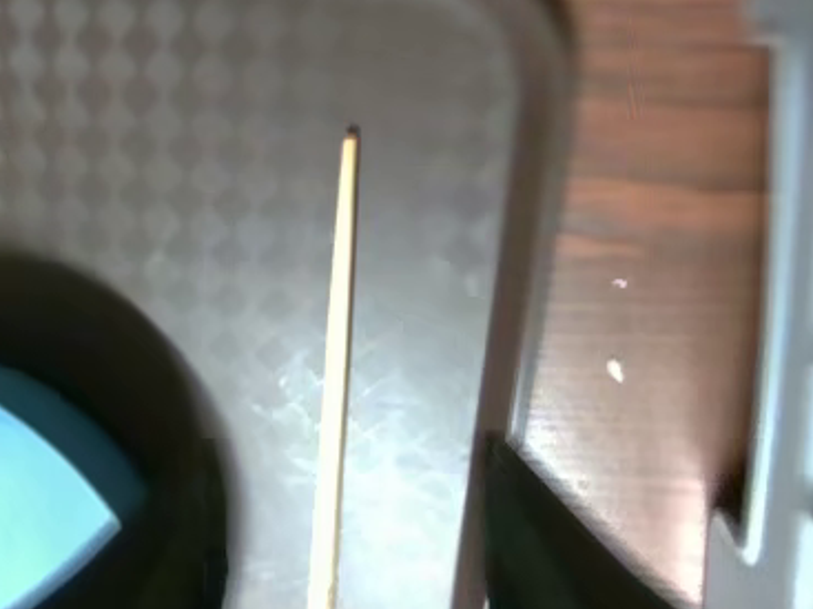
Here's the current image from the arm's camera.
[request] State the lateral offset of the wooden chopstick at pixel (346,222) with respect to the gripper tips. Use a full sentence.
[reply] To be in line with the wooden chopstick at pixel (346,222), the fingertips should slide 0.2cm right.
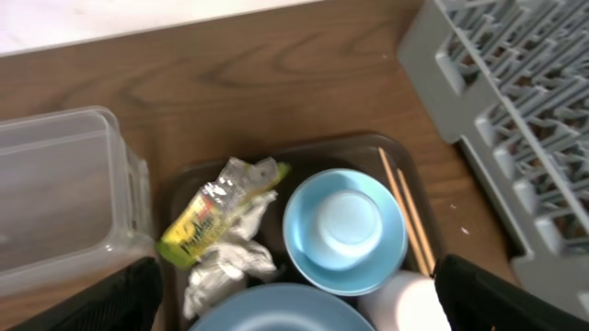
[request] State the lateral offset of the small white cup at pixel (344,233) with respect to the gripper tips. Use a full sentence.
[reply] To be in line with the small white cup at pixel (344,233), the fingertips should slide 4.0cm right.
